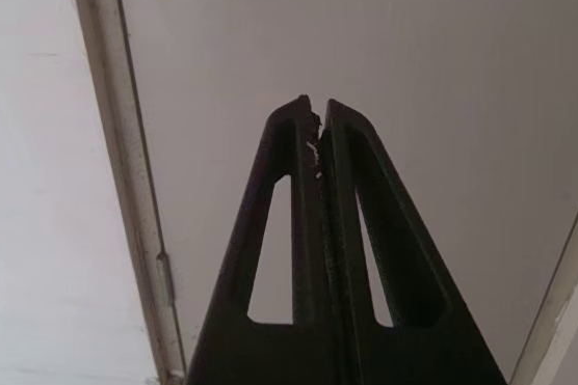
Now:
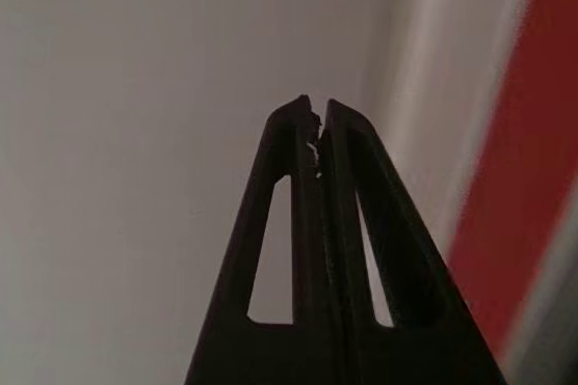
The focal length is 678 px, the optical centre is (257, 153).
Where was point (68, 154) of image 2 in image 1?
[301, 31]
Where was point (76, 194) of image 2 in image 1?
[304, 77]
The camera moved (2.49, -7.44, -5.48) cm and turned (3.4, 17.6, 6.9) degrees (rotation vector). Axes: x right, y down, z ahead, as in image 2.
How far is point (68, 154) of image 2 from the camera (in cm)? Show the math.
In image 1: (301, 31)
Lens distortion: small
Corrected for the turn = (301, 31) rotated by (-3.4, -17.6, -6.9) degrees = (77, 78)
Disparity in y = 78 - 154 = -76 px
Pixels from centre = 78 - 153 = -75 px
Depth = (focal length * move down - pixels from centre * move ahead) / disparity = (678 * (-7.44) - (-75) * (-5.48)) / (-76) = (-5044.32 - 411) / (-76) = -5455.32 / (-76) = 71.8 cm
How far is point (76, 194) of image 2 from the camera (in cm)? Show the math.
In image 1: (304, 77)
Lens distortion: small
Corrected for the turn = (304, 77) rotated by (-3.4, -17.6, -6.9) degrees = (86, 124)
Disparity in y = 124 - 194 = -70 px
Pixels from centre = 124 - 153 = -29 px
Depth = (focal length * move down - pixels from centre * move ahead) / disparity = (678 * (-7.44) - (-29) * (-5.48)) / (-70) = (-5044.32 - 158.92) / (-70) = -5203.24 / (-70) = 74.3 cm
